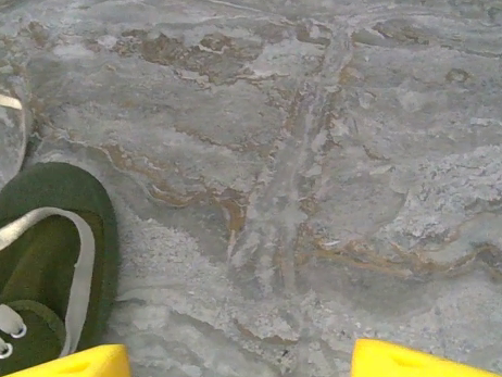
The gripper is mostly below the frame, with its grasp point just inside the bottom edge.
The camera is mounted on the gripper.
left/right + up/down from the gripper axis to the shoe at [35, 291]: Left: 11.3 cm / down: 7.3 cm.
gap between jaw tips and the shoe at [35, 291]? About 18.2 cm.
